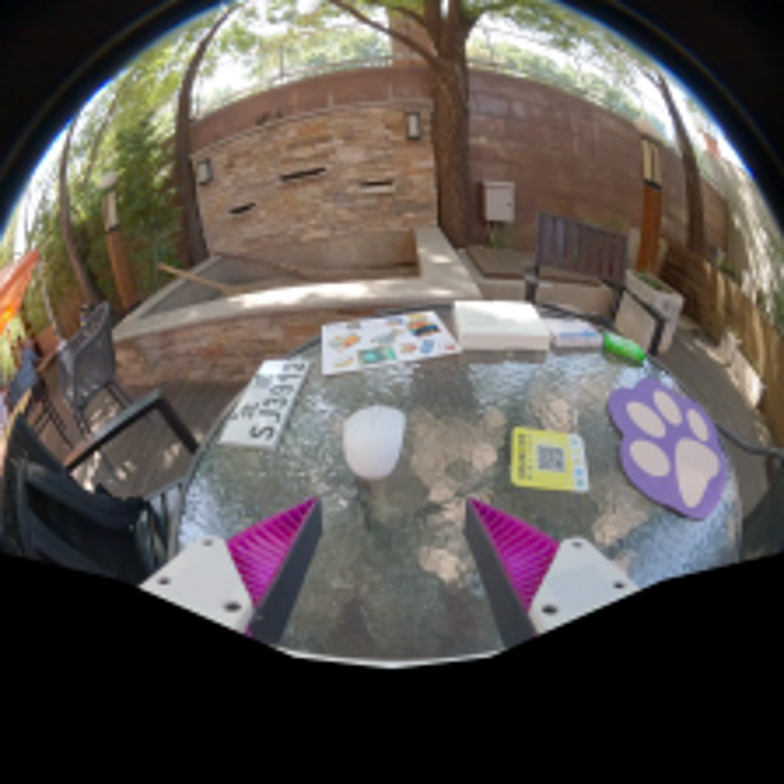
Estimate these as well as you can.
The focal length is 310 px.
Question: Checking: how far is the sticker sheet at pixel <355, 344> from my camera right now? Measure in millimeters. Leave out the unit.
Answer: 491

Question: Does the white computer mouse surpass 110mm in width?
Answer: No

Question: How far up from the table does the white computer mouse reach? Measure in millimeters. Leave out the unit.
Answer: 32

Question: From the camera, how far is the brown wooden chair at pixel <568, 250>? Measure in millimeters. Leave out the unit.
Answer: 1128

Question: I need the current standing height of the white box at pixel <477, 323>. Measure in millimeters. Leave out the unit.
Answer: 31

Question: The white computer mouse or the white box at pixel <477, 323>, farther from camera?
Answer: white box

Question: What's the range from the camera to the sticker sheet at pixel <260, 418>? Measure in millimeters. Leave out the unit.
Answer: 369

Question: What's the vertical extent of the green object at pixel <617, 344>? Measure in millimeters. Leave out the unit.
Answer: 23

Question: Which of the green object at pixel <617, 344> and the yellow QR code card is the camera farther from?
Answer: green object

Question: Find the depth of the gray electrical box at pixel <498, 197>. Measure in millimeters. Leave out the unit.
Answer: 2536

